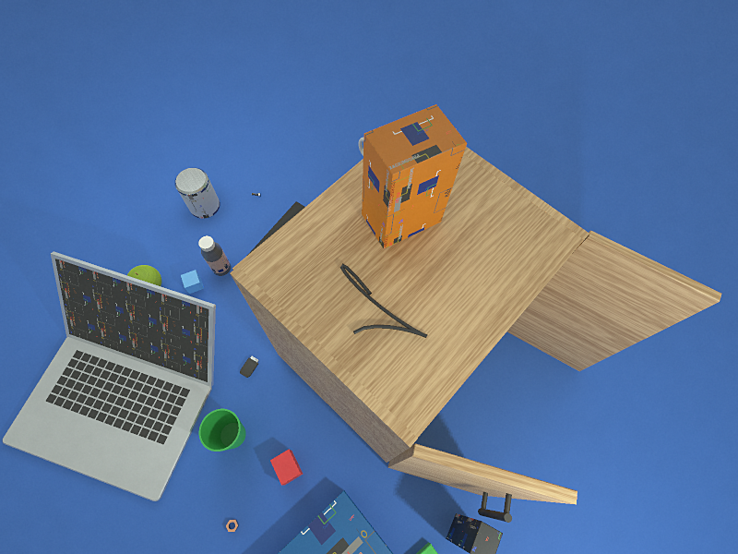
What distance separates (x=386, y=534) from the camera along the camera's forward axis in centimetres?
84.3

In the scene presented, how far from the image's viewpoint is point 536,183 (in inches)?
46.66

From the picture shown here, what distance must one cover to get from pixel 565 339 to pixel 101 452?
3.061ft

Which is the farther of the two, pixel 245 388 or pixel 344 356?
pixel 245 388

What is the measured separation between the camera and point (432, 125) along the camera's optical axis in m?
0.499

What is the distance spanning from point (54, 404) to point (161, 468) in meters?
0.262

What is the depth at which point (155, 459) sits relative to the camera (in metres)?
0.873

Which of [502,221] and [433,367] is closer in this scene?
[433,367]

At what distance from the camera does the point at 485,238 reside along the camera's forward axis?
63.1 centimetres

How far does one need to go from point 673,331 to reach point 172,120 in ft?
4.461

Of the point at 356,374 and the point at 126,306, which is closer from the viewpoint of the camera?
the point at 356,374

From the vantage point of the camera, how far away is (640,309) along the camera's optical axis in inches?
27.66

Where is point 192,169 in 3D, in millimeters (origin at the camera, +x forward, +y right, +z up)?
(1038, -405, 246)

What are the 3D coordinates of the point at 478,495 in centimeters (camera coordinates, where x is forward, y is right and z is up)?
(87.4, 21.1, -42.1)

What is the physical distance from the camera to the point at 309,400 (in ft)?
3.082

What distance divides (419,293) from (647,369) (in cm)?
69.2

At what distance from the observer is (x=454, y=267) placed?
2.006ft
